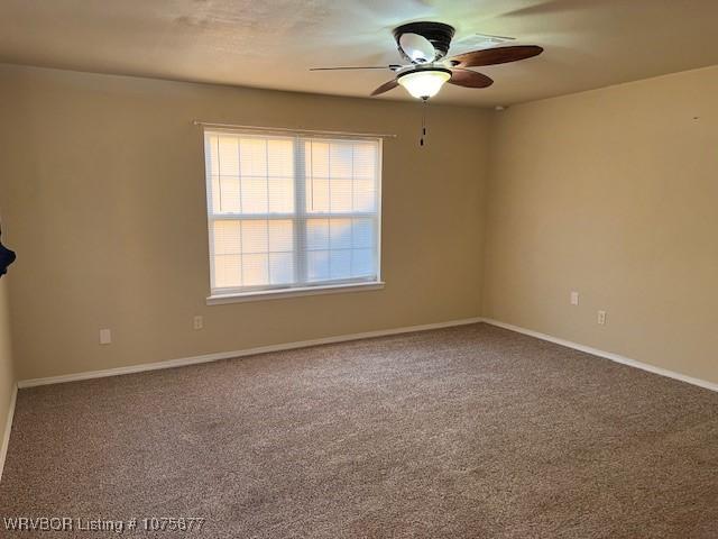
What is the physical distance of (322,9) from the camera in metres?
2.34

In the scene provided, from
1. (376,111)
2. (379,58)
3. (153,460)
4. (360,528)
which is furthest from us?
(376,111)

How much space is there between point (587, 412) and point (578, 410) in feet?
0.18

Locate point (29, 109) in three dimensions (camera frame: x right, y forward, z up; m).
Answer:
(-2.32, 3.53, 1.13)

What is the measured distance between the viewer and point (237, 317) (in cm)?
442

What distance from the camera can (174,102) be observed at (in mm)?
3967

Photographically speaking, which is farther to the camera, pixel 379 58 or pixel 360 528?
pixel 379 58

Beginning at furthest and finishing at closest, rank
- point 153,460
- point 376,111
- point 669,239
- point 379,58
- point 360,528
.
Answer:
point 376,111 → point 669,239 → point 379,58 → point 153,460 → point 360,528

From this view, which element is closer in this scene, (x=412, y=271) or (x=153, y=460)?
(x=153, y=460)

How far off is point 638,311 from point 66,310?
4539mm

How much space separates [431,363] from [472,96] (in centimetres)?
242

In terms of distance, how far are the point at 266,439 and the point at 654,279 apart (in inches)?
128

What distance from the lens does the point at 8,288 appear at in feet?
11.7

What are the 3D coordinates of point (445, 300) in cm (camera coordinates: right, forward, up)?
(95, 547, -34)

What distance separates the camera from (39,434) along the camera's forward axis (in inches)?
116

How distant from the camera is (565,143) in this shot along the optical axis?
4.66m

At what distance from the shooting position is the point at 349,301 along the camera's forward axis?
194 inches

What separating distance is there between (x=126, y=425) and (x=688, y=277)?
409 cm

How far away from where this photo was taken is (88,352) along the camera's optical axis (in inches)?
153

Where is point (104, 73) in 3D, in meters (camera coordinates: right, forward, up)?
(-1.86, 3.66, 1.43)

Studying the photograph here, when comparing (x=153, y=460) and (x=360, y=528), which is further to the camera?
(x=153, y=460)

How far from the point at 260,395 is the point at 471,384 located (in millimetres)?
1555

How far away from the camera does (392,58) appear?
324 cm
